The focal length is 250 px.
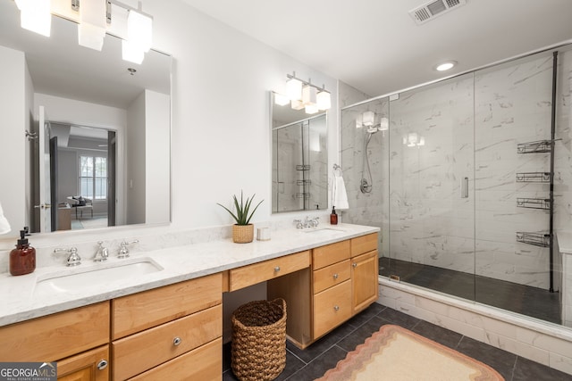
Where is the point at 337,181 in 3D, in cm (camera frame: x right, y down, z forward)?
(54, -9, 259)

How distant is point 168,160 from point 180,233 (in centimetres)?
47

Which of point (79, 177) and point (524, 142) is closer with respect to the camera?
point (79, 177)

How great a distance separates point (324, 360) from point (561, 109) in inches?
112

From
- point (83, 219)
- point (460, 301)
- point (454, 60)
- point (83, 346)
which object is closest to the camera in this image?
point (83, 346)

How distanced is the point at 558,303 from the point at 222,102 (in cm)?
285

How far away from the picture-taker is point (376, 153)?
3.04 m

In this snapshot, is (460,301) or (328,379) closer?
(328,379)

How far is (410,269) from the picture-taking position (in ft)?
8.79

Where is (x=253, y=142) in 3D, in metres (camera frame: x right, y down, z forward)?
(-0.27, -0.39, 2.00)

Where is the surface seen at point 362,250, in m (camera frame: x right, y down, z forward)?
(0.64, 0.50, 2.07)

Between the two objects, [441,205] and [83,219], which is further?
[441,205]

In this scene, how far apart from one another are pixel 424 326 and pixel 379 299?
454 mm

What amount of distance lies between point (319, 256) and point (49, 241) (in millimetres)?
1496

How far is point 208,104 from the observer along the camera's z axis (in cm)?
175

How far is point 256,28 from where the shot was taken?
1.88 metres

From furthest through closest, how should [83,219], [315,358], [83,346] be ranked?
[315,358]
[83,219]
[83,346]

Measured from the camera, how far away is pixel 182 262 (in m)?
1.24

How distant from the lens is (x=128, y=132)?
143cm

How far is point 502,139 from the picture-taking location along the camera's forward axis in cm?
243

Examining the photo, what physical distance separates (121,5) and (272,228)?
171 centimetres

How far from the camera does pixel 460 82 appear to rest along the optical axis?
2.47m

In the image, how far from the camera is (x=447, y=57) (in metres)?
2.38
